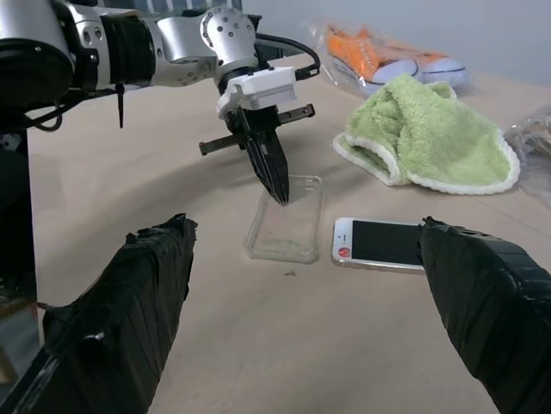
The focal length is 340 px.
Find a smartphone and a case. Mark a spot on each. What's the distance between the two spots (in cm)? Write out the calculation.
Smartphone: at (378, 244), depth ≈ 28.1 cm
Case: at (288, 219), depth ≈ 31.6 cm
Difference in the image plane ≈ 7.5 cm
Depth difference = 31.6 - 28.1 = 3.5 cm
Distance = √(difference in the image plane² + depth difference²) = √(7.5² + 3.5²) = 8.3 cm
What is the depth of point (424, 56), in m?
0.52
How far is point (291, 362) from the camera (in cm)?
20.5
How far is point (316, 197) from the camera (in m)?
0.34
